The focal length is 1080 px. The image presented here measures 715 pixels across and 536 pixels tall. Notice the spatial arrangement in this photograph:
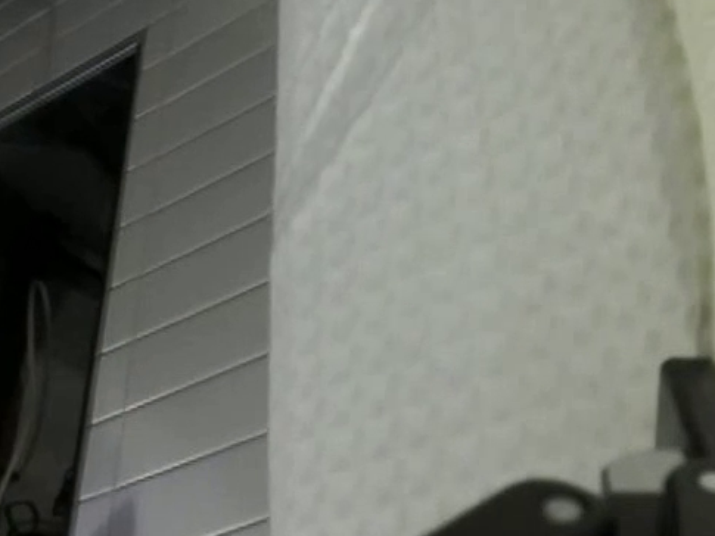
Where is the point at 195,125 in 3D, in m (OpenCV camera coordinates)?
(-0.161, -0.145, 1.154)

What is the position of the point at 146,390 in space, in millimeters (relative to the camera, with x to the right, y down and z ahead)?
(-179, 108, 975)

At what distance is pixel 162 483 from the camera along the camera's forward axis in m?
0.900

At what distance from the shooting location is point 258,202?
1.017 meters

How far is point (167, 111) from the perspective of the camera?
1201 mm

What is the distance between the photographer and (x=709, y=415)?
14.0 centimetres

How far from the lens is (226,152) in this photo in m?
1.091

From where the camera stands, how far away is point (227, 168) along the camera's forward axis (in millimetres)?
1076

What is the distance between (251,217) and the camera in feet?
3.324

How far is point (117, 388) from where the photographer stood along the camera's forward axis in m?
1.005

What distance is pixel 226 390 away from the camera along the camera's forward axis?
0.911 m
